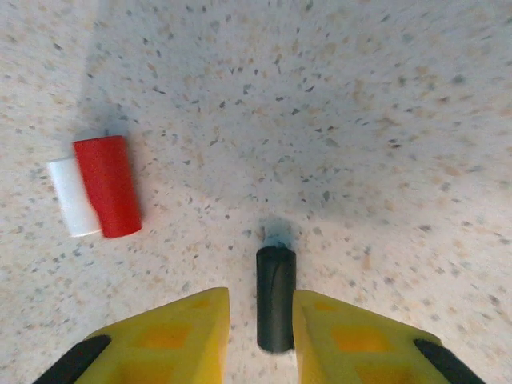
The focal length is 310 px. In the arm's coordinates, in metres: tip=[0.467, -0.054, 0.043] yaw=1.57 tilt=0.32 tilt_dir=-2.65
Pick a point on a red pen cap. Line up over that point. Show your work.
Red pen cap: at (108, 186)
Where the gripper would land: (269, 275)
Offset right in the picture ≈ -0.060 m
Offset up in the picture ≈ 0.032 m
Picture right, in the arm's axes = (cos(yaw), sin(yaw)) = (cos(1.57), sin(1.57)) = (0.001, 1.000)
Picture up, in the arm's axes = (-sin(yaw), cos(yaw)) = (-1.000, 0.001)
Move = offset right × picture right + offset up × picture up = -0.060 × (0.001, 1.000) + 0.032 × (-1.000, 0.001) = (-0.032, -0.060) m
Goal = tip + move = (0.467, -0.054) + (-0.032, -0.060) = (0.435, -0.114) m
Distance to move = √((-0.032)² + (-0.060)²) = 0.068 m
Lined up before moving (within 0.02 m)? 0.068 ≥ 0.02, so no
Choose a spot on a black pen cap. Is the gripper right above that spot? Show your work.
Black pen cap: at (276, 296)
Where the gripper would land: (269, 275)
Offset right in the picture ≈ 0.002 m
Offset up in the picture ≈ -0.008 m
Picture right, in the arm's axes = (cos(yaw), sin(yaw)) = (cos(1.57), sin(1.57)) = (0.001, 1.000)
Picture up, in the arm's axes = (-sin(yaw), cos(yaw)) = (-1.000, 0.001)
Move = offset right × picture right + offset up × picture up = 0.002 × (0.001, 1.000) + (-0.008) × (-1.000, 0.001) = (0.008, 0.002) m
Goal = tip + move = (0.467, -0.054) + (0.008, 0.002) = (0.475, -0.052) m
Distance to move = √(0.008² + 0.002²) = 0.008 m
Lined up (within 0.02 m)? 0.008 < 0.02, so yes
